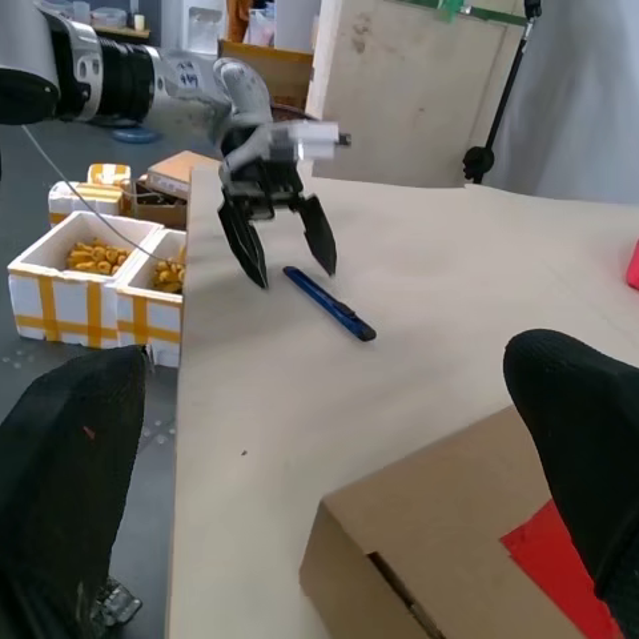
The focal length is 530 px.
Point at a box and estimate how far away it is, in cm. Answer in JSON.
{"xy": [406, 559], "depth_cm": 17.8}
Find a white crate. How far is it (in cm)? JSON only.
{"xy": [149, 313], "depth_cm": 127.8}
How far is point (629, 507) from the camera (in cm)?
6.6
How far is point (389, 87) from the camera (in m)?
1.028
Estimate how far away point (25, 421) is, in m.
0.065
